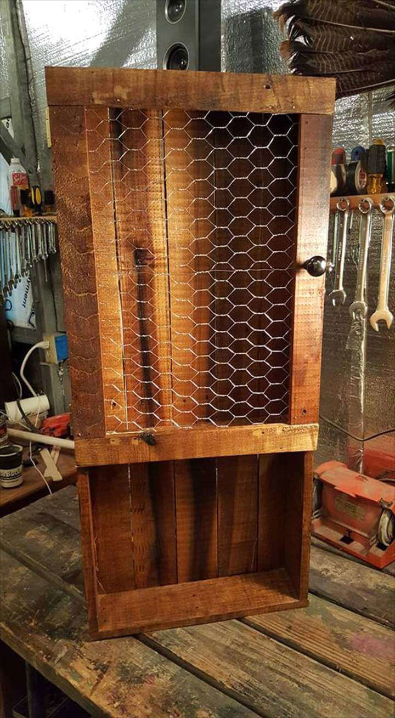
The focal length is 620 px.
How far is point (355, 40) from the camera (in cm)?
98.8
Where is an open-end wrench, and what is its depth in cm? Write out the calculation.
Position in the image: (364, 258)
Edge pixels: (353, 318), (367, 197)
Span in the image = sqrt((367 - 353)^2 + (318 - 197)^2) = 122 px
Real span: about 20.0 cm
Depth = focal length * real span / span in the image = 620 * 20.0 / 122 = 101.6 cm
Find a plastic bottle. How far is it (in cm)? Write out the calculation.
Position in the image: (16, 183)
Edge pixels: (16, 215), (17, 157)
Span in the image = sqrt((17 - 16)^2 + (215 - 157)^2) = 58 px
Real span: about 15.8 cm
Depth = focal length * real span / span in the image = 620 * 15.8 / 58 = 168.9 cm
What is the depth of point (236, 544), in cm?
96.4
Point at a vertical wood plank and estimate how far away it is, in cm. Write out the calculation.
Position in the image: (78, 267)
Edge pixels: (67, 107), (90, 434)
Span in the image = sqrt((90 - 67)^2 + (434 - 107)^2) = 328 px
Real span: about 40.6 cm
Depth = focal length * real span / span in the image = 620 * 40.6 / 328 = 76.7 cm
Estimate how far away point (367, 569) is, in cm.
98.1
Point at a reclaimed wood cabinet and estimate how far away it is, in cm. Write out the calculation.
Position in the image: (192, 334)
Edge pixels: (188, 72), (192, 619)
Span in the image = sqrt((192 - 188)^2 + (619 - 72)^2) = 547 px
Real span: about 74.4 cm
Depth = focal length * real span / span in the image = 620 * 74.4 / 547 = 84.3 cm
